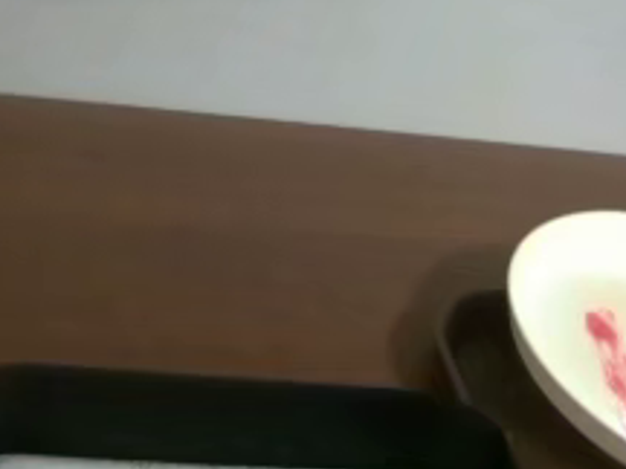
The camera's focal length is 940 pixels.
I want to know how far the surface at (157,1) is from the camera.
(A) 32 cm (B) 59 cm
(B) 59 cm
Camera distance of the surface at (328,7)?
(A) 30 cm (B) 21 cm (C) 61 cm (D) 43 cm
(C) 61 cm
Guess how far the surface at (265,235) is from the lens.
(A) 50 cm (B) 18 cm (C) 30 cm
(A) 50 cm
